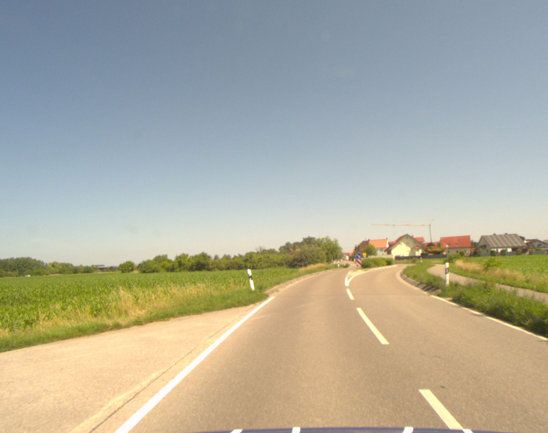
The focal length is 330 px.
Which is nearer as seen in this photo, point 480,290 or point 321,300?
point 480,290

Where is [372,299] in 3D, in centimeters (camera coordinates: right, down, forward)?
(360, 301, 1159)

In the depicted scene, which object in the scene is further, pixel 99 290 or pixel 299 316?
pixel 99 290

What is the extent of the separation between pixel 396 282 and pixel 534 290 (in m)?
6.76

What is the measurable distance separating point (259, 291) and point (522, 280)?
44.8 ft

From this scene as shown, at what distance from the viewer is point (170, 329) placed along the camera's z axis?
784cm

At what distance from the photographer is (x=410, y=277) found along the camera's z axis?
1906 centimetres

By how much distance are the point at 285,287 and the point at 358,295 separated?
20.6ft

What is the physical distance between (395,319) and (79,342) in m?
7.08

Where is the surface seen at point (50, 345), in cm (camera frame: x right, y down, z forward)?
(-428, 249, 645)

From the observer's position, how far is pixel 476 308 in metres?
8.61

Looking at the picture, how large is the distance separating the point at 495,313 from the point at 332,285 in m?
10.5

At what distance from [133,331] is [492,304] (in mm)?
8701

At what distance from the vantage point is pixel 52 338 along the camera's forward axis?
22.7 feet

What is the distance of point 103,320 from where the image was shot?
397 inches

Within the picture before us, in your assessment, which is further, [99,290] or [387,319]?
[99,290]

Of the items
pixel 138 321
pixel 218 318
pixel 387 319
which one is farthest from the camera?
pixel 218 318

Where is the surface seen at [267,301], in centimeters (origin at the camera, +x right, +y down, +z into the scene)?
(-19, 333, 1265)

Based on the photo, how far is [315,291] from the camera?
14.9 m

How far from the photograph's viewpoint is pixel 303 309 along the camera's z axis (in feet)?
33.5

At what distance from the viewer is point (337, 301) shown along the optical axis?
1142 cm

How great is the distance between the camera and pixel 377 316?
8.38 metres

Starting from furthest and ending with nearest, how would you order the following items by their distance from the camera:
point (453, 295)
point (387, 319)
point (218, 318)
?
point (453, 295) → point (218, 318) → point (387, 319)
